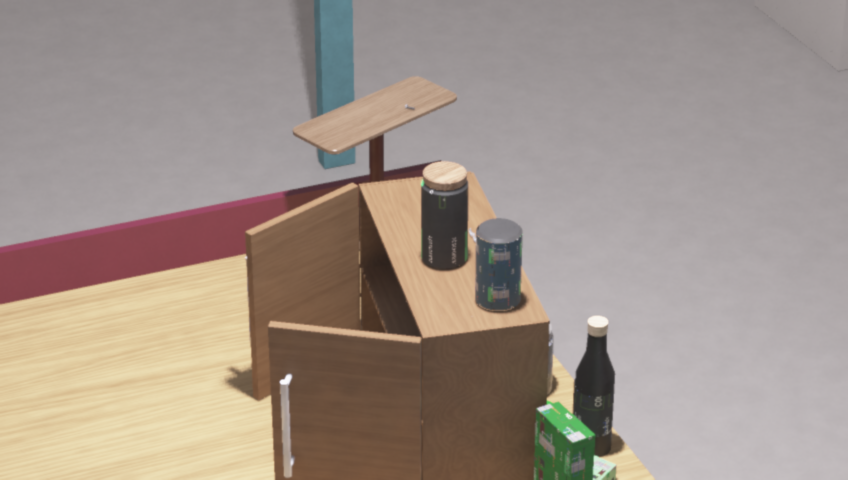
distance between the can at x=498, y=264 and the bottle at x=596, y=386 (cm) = 31
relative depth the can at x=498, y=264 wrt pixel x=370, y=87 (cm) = -294
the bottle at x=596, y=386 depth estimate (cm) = 323
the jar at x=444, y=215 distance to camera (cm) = 312
